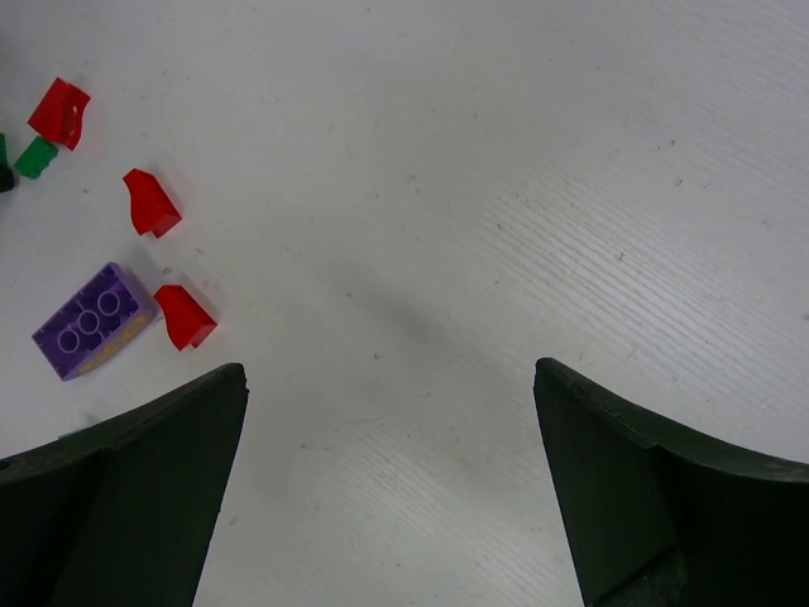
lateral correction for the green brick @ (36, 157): left
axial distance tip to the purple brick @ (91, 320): 8.5 cm
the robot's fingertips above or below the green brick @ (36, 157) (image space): below
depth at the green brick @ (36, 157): 28.5 cm
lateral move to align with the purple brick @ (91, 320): 16.4 cm left
